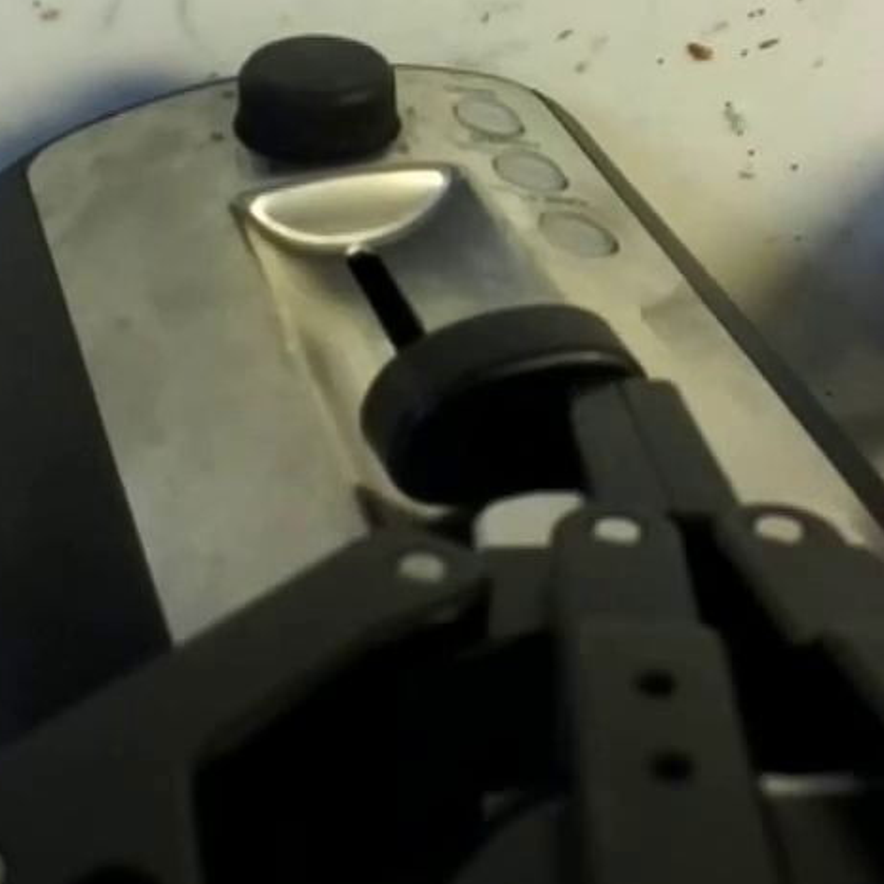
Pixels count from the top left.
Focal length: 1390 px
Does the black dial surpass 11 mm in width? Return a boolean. true
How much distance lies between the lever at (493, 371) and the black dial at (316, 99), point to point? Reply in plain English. Best guess: 77 mm.
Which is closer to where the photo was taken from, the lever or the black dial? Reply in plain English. The lever is closer.
